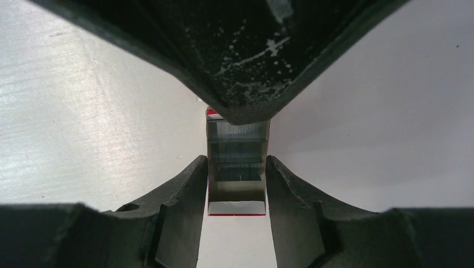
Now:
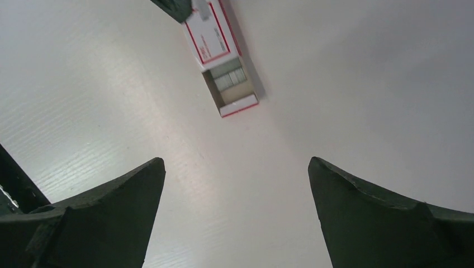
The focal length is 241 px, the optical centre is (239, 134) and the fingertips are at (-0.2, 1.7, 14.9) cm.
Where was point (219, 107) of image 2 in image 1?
[210, 200]
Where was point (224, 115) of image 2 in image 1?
[213, 213]
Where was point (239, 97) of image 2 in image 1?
[243, 198]
